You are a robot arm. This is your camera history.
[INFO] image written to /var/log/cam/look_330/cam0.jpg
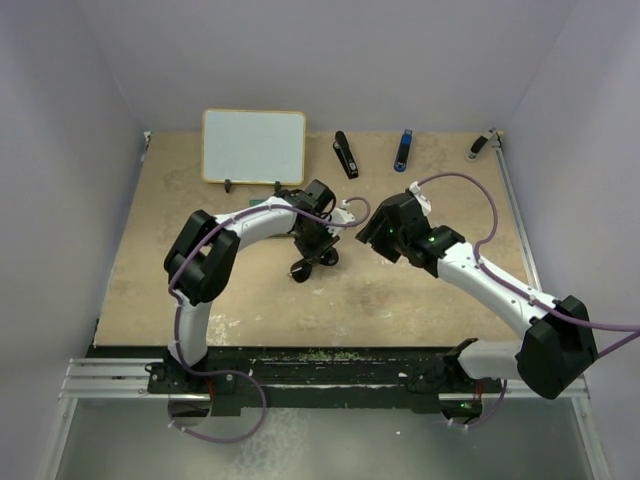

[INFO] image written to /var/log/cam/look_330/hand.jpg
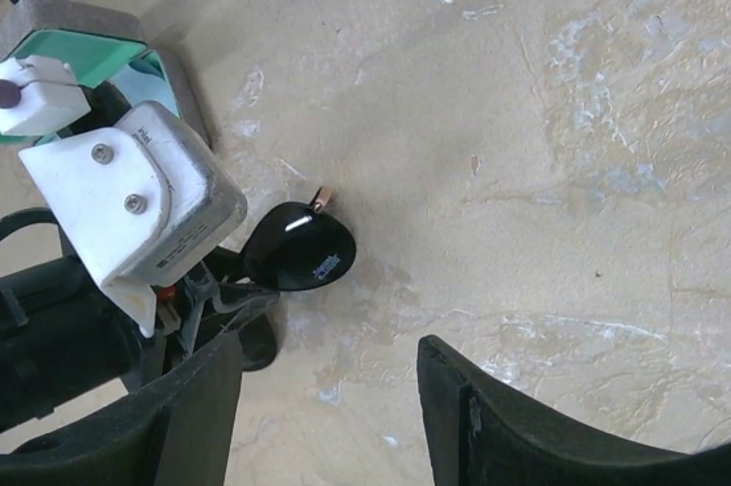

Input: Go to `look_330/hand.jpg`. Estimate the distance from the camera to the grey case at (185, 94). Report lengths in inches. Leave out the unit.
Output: 12.0
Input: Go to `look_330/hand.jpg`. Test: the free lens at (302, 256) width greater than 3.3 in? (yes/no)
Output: no
